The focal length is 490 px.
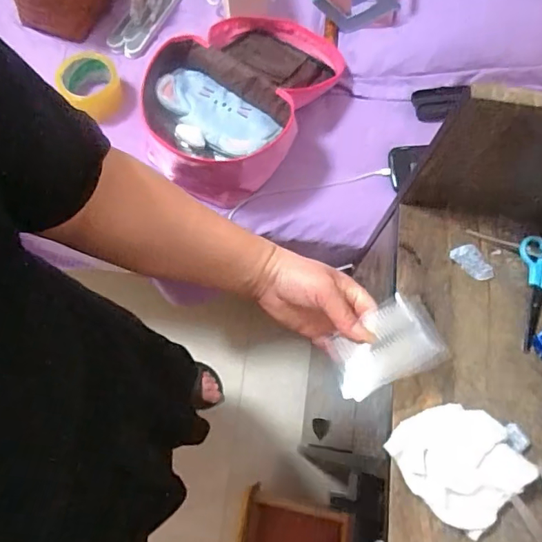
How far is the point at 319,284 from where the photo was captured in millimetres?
448

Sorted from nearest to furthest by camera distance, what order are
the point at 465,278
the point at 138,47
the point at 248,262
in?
the point at 248,262
the point at 465,278
the point at 138,47

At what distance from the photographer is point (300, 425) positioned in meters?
1.281

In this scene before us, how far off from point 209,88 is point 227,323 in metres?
0.709

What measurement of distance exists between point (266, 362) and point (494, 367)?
2.867ft

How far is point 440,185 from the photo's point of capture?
19.32 inches

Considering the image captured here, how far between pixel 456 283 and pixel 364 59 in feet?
1.860

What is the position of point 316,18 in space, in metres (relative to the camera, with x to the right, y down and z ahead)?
(0.086, -0.476, 0.867)

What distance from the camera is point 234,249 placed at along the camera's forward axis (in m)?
0.435

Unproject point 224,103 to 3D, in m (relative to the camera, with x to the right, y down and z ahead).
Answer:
(-0.075, -0.270, 0.752)

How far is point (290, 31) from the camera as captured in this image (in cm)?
84.4

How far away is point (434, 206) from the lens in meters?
0.525

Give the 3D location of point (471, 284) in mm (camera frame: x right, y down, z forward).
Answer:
(202, 10, 509)

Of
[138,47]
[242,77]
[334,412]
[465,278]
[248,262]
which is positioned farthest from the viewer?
[334,412]

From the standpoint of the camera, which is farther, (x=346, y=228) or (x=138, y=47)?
(x=138, y=47)

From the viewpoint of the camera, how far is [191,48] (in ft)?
2.454

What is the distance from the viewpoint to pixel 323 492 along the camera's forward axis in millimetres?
1204

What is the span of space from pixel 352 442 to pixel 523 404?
0.784 meters

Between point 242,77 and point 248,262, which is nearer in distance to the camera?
point 248,262

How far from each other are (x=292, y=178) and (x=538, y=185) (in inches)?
15.47

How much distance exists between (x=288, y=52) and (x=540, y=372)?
66.3cm

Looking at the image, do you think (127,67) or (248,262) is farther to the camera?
(127,67)

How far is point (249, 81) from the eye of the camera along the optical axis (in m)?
0.709
